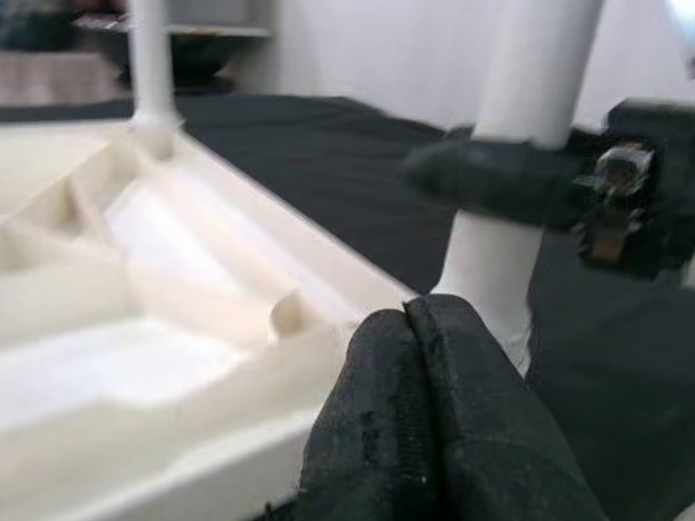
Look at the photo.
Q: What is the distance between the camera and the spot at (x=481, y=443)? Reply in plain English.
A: Looking through the camera, the spot at (x=481, y=443) is about 5.9 centimeters away.
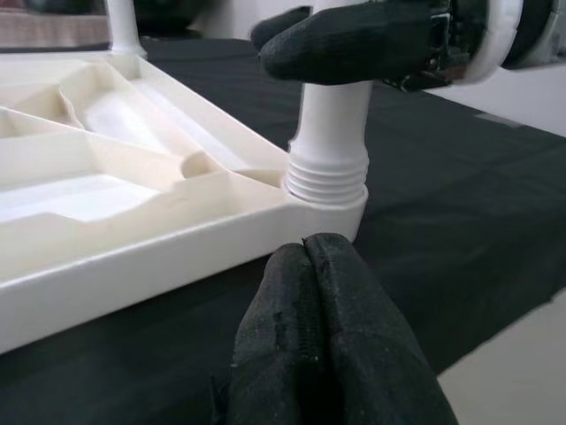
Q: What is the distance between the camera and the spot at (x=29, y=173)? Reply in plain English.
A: Looking through the camera, the spot at (x=29, y=173) is about 25.6 centimeters away.
